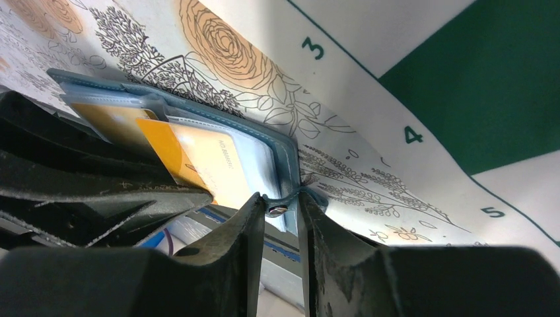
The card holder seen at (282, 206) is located 7 millimeters from the end effector's fingertips.
